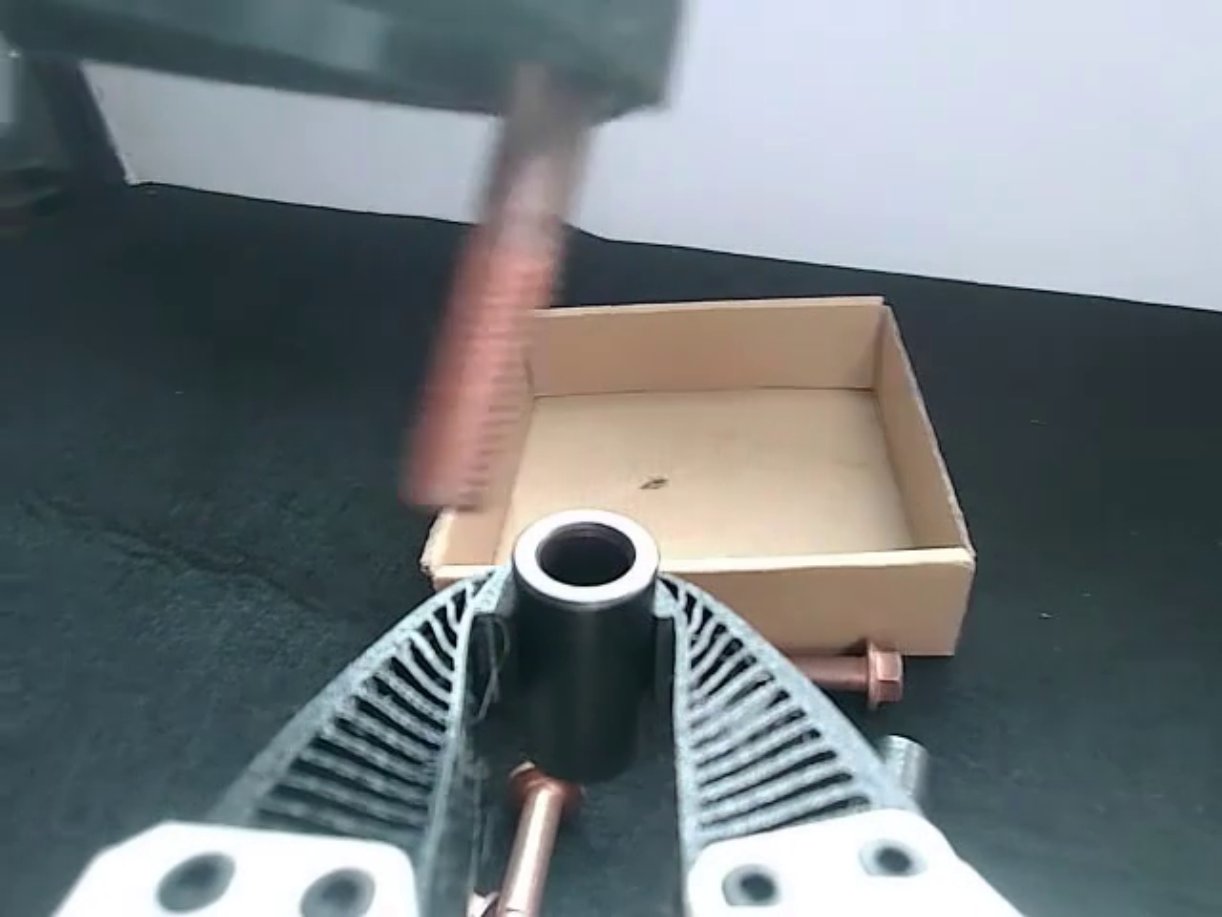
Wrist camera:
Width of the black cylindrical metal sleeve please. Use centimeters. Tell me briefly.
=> roughly 2.0 cm
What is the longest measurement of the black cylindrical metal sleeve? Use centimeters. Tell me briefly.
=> It's about 4.2 cm long.
